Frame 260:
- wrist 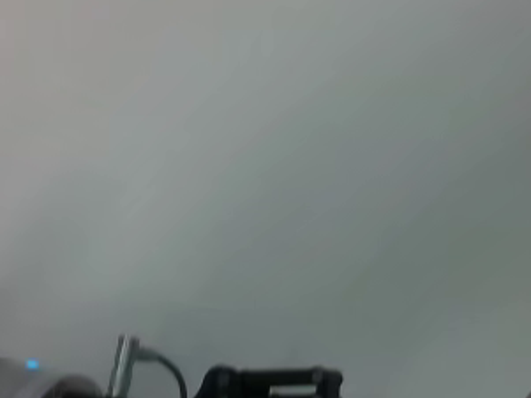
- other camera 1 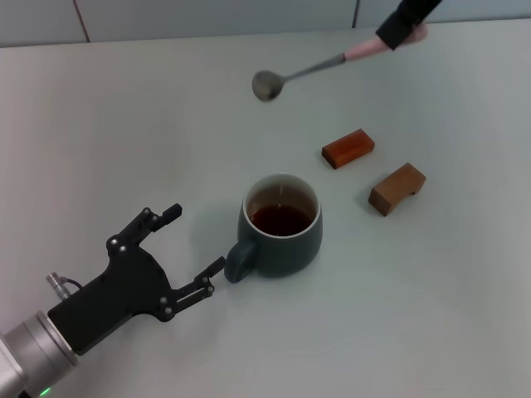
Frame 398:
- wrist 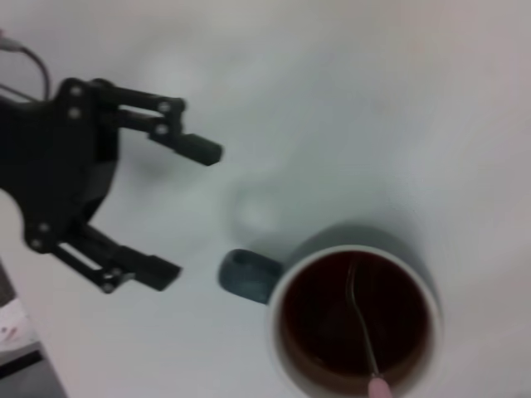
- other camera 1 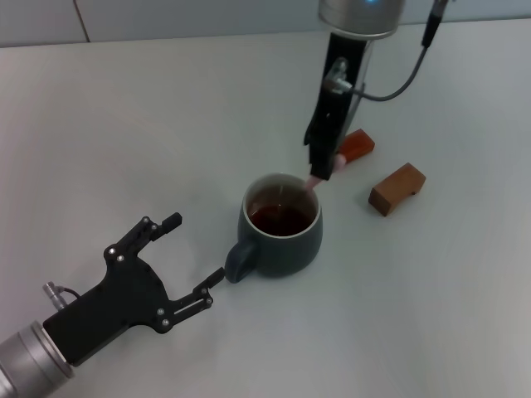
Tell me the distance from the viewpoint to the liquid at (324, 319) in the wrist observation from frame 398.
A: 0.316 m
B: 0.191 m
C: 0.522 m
A
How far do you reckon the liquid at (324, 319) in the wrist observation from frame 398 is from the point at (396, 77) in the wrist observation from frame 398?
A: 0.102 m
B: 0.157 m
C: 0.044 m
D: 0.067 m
B
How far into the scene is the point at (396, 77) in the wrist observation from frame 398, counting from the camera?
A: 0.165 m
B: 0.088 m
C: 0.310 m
C
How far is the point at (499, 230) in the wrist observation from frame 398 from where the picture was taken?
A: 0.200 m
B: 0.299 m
B
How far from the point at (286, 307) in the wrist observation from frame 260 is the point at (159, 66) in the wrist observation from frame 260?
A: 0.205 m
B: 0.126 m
A
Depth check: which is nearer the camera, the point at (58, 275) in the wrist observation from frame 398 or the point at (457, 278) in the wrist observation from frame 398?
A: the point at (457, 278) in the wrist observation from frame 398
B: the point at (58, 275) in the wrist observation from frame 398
A
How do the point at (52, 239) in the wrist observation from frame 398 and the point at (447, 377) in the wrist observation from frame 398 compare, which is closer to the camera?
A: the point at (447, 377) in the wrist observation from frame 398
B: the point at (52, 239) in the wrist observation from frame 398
B
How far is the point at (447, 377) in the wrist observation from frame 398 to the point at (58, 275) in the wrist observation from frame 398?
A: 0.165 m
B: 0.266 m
B
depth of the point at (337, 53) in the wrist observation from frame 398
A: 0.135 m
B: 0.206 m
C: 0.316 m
C
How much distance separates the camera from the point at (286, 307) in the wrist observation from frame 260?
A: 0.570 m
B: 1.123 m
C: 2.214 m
A
